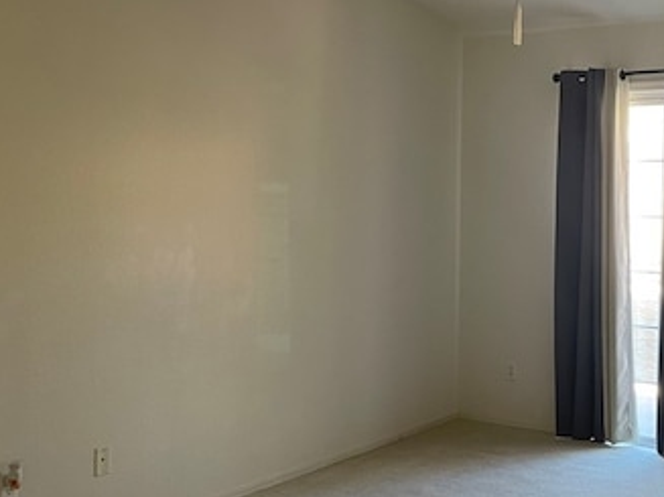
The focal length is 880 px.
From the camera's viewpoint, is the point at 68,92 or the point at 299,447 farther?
the point at 299,447

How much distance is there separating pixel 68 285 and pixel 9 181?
43 centimetres

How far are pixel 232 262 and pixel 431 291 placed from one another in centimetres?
181

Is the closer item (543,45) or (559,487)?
(559,487)

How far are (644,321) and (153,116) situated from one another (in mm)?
3040

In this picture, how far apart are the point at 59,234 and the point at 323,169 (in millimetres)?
1579

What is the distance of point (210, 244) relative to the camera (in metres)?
3.89

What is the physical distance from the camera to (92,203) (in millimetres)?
3413

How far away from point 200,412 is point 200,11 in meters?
1.72

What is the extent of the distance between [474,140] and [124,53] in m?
2.69

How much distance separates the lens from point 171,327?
3.75 metres

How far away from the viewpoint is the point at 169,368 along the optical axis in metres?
3.76

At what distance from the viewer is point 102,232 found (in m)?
3.45

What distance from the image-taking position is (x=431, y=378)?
5497 millimetres

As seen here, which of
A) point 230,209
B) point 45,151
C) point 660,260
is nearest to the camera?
point 45,151

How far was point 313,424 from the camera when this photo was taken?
454 centimetres

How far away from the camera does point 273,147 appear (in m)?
4.21

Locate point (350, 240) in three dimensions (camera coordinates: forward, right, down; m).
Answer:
(4.75, 0.10, -0.04)

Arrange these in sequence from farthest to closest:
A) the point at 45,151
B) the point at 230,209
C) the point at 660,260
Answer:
the point at 660,260, the point at 230,209, the point at 45,151

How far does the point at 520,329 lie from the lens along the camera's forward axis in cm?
547

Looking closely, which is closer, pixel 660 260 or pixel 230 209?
pixel 230 209

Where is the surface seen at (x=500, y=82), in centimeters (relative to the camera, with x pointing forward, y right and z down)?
(548, 107, -106)

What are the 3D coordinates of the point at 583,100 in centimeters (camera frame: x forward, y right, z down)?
(505, 149, -88)
